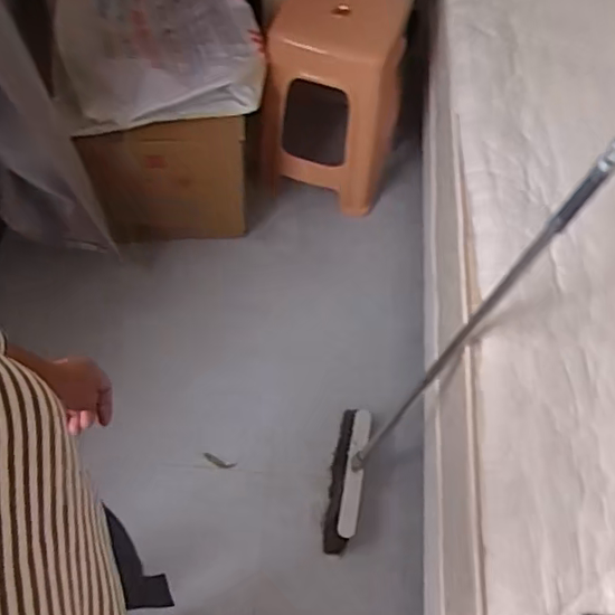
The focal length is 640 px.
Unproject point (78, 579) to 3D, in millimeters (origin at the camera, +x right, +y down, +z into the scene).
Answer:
(-121, 144, 337)

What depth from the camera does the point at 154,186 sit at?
5.031 feet

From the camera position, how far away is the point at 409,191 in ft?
5.89

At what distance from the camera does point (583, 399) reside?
965 mm

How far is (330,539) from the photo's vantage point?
4.374 feet

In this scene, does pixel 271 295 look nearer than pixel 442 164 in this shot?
No

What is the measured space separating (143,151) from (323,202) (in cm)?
53.8

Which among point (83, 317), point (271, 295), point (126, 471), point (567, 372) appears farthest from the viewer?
point (271, 295)

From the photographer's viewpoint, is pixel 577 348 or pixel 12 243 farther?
pixel 12 243

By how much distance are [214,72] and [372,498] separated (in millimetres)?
1010

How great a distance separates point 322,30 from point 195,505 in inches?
43.84

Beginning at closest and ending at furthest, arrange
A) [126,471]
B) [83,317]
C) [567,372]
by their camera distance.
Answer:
[567,372]
[126,471]
[83,317]

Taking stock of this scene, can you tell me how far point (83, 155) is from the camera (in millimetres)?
1442

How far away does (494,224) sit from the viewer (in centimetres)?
120.2

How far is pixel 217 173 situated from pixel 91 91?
33.6cm

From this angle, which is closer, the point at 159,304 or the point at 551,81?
the point at 551,81

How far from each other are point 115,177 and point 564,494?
1161 mm

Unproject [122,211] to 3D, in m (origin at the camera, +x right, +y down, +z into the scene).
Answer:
(-0.450, -0.232, 1.571)

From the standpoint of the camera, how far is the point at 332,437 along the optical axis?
1.46 m

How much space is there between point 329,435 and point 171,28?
1.08 meters

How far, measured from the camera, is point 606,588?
0.84 meters

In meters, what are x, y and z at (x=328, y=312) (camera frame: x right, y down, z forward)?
(0.055, 0.014, 1.668)

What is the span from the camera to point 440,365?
112.2 centimetres
